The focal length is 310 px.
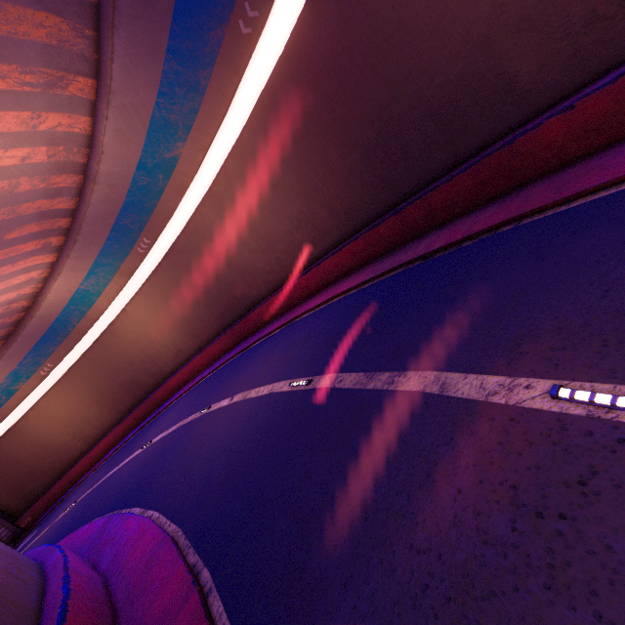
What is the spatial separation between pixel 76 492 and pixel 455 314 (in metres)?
32.8

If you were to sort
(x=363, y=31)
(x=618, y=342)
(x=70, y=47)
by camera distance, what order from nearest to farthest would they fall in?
(x=618, y=342)
(x=363, y=31)
(x=70, y=47)

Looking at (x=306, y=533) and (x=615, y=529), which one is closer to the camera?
(x=615, y=529)

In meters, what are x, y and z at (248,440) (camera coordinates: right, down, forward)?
(-1.88, 3.78, 9.20)

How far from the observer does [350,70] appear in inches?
371

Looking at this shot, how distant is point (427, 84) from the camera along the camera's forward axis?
8.57 m

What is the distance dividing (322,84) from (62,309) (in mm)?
23419

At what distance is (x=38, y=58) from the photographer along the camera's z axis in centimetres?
912

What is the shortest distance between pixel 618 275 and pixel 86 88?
15.5 meters

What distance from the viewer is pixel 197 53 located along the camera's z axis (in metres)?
10.6

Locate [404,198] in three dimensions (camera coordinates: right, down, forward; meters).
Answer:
(3.37, -4.16, 11.42)

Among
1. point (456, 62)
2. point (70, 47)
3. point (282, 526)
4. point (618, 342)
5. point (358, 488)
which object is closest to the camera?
point (618, 342)

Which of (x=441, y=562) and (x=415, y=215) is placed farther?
(x=415, y=215)

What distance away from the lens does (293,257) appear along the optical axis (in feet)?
54.1

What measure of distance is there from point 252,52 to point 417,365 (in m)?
11.5

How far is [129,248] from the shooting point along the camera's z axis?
1994 centimetres

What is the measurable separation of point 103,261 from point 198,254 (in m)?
6.67

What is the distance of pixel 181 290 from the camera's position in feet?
71.3

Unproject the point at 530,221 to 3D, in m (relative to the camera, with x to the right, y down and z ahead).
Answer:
(4.99, -2.09, 7.14)

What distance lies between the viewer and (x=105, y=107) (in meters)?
11.4

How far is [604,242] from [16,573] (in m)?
14.2

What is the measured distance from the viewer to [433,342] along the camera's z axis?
6.38m

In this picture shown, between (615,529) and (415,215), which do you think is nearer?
(615,529)
